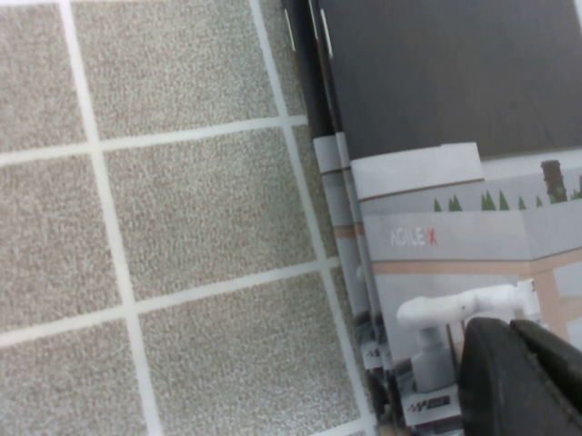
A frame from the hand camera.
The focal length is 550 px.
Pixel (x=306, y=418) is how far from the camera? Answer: The camera sees pixel (x=306, y=418) at a depth of 9.9 centimetres.
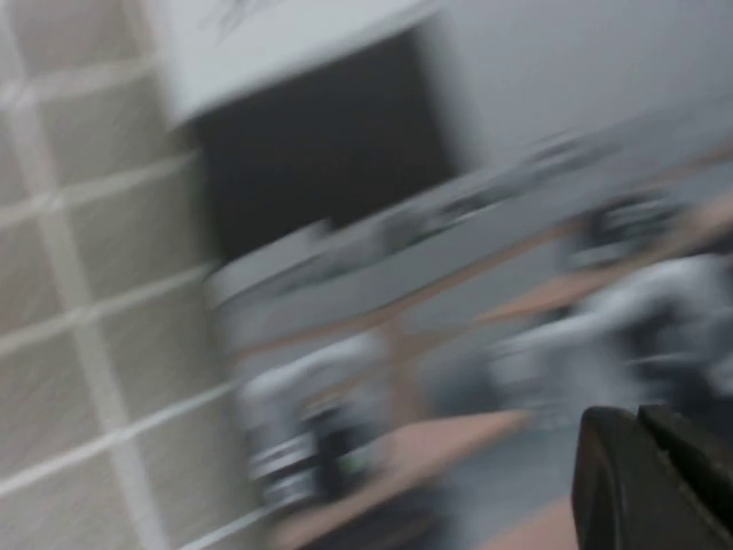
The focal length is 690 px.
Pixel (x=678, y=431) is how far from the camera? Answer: The camera sees pixel (x=678, y=431) at a depth of 9.9 centimetres.
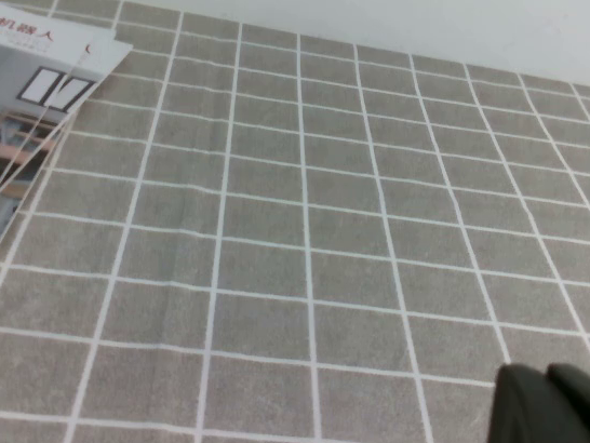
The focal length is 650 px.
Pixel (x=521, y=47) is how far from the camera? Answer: The camera sees pixel (x=521, y=47) at a depth of 49.5 centimetres.
